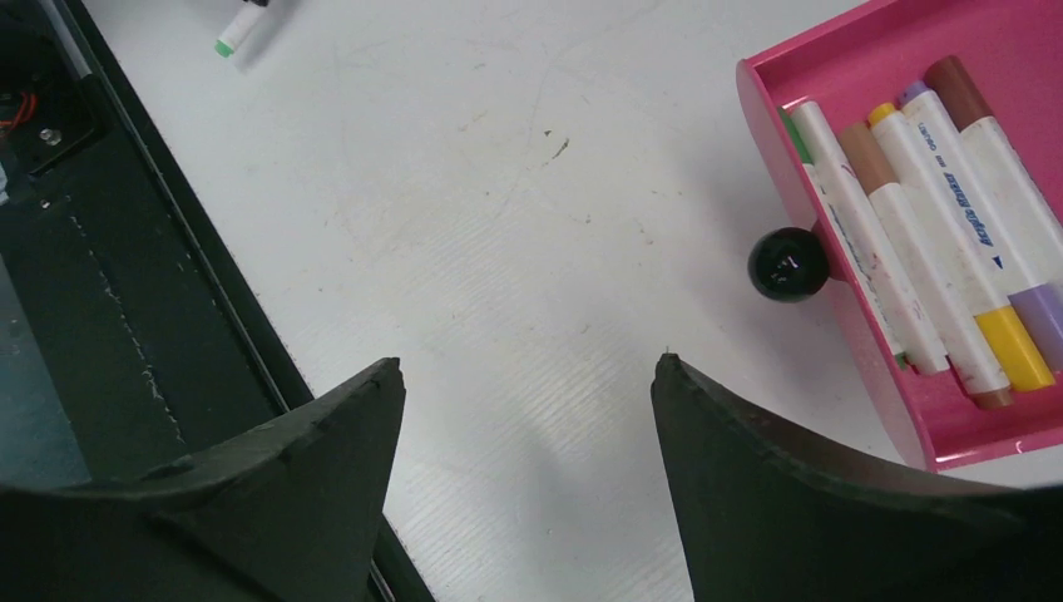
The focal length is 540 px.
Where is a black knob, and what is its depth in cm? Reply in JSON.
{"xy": [787, 257], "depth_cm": 20.9}
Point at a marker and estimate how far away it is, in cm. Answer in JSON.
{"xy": [901, 307], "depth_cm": 20.6}
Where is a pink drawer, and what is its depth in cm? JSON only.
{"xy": [846, 65], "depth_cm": 23.1}
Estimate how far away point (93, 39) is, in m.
0.458
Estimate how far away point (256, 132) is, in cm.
41.2
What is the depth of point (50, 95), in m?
0.442
